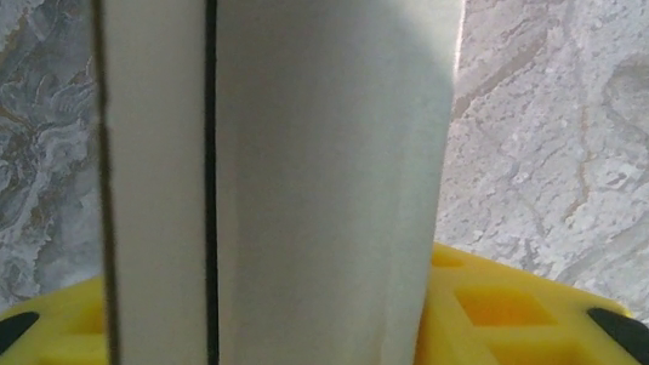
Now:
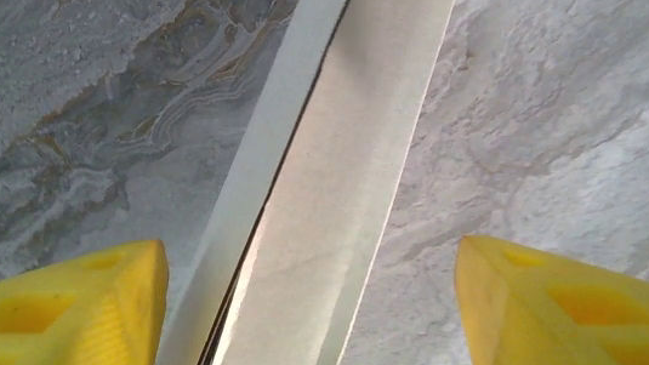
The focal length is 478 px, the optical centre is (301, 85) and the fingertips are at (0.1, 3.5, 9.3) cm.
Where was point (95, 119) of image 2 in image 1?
[36, 69]
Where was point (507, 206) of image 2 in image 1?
[567, 20]
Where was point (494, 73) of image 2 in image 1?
out of view
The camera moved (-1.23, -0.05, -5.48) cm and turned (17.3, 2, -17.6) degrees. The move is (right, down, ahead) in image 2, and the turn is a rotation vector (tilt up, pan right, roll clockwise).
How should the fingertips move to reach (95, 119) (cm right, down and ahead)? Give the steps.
Match in image 1: (36, 69)
Lens distortion: small
Corrected for the turn = (36, 69) rotated by (-17.3, -2, 17.6) degrees = (7, 129)
Parallax in x = 7 - 95 = -88 px
Pixels from centre = 7 - 301 = -294 px
Depth = (focal length × move right - pixels from centre × move ahead) / parallax = (478 × (-1.23) - (-294) × (-5.48)) / (-88) = (-587.94 - 1611.12) / (-88) = -2199.06 / (-88) = 25.0 cm
Right of the camera = (x - centre x) × depth / focal length = (95 - 301) × 25.0 / 478 = -10.8 cm
Down from the camera = (y - centre y) × depth / focal length = (119 - 85) × 25.0 / 478 = 1.8 cm
Offset = (right, down, depth) - fingertips = (-10.8, 1.8, 25.0) - (0.1, 3.5, 9.3) = (-10.9, -1.7, 15.7) cm
Would closing now pinch that exact spot? no
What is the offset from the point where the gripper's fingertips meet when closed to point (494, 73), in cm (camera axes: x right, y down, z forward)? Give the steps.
Match in image 1: out of view, so can't triangulate
Depth by eye ≈ 23.4 cm
Right of the camera = (x - centre x) × depth / focal length = (494 - 301) × 23.4 / 478 = 9.4 cm
Down from the camera = (y - centre y) × depth / focal length = (73 - 85) × 23.4 / 478 = -0.6 cm
Offset = (right, down, depth) - fingertips = (9.4, -0.6, 23.4) - (0.1, 3.5, 9.3) = (9.3, -4.1, 14.1) cm
Would closing now pinch that exact spot? no
